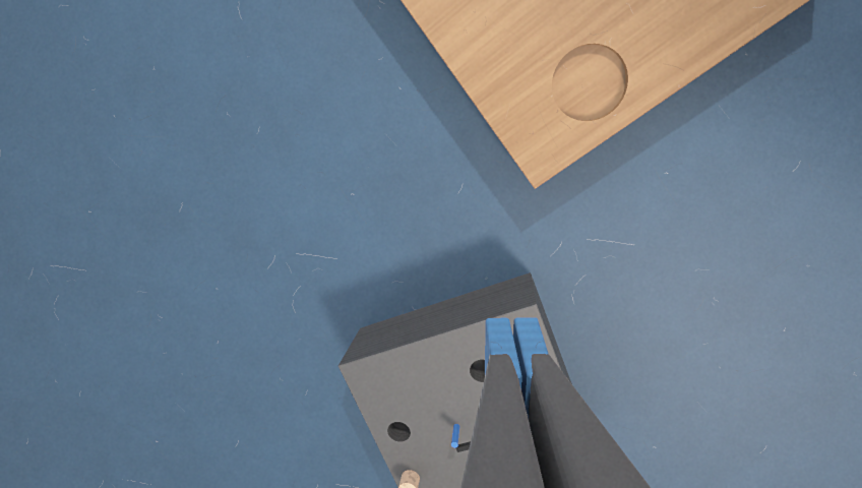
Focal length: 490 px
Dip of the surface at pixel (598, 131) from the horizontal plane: 0°
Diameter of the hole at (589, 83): 4 cm
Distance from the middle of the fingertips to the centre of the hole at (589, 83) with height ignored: 7 cm
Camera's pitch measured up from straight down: 18°
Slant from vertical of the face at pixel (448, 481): 90°
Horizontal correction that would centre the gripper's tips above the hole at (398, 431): 18 cm
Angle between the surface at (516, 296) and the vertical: 0°
